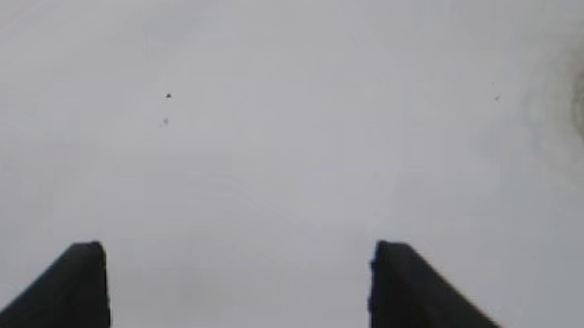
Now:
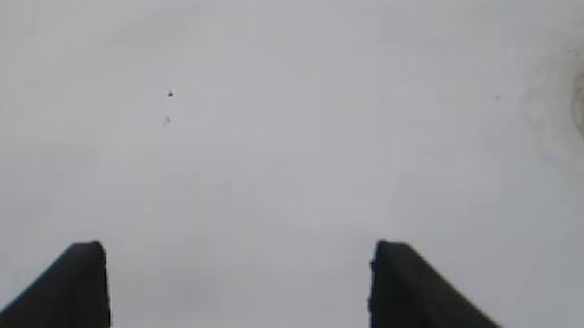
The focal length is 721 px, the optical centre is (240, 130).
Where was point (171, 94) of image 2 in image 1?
[169, 95]
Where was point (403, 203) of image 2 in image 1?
[402, 204]
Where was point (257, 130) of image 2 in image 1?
[256, 131]
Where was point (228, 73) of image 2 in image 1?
[227, 74]
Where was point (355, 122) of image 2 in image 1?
[354, 123]
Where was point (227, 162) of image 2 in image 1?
[225, 163]
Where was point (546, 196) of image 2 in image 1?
[546, 197]
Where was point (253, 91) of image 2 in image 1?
[252, 92]
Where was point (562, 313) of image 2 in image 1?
[562, 315]
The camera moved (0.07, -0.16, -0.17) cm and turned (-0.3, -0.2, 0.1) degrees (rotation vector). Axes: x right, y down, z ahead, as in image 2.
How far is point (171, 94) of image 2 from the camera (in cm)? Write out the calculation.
Match in image 1: (169, 95)
Lens distortion: small
With the camera's turn undone = (169, 95) rotated by (0.3, 0.2, -0.1) degrees = (171, 91)
Parallax in y = 91 - 94 = -3 px, too small to triangulate
Depth by eye: about 43.9 cm
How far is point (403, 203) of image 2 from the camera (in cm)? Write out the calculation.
Match in image 1: (402, 204)
Lens distortion: small
With the camera's turn undone = (402, 204) rotated by (0.3, 0.2, -0.1) degrees = (405, 200)
Parallax in y = 200 - 203 = -3 px, too small to triangulate
Depth by eye: about 39.5 cm
